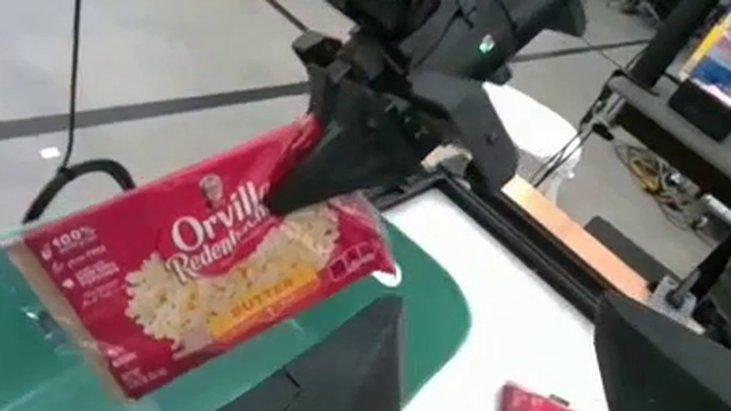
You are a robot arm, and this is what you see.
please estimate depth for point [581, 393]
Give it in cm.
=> 53.9cm
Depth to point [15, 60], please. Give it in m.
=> 1.952m
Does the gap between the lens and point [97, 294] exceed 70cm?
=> nope
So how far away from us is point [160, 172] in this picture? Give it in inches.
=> 71.9in
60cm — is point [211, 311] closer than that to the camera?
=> yep
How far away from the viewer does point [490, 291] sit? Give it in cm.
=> 60.4cm
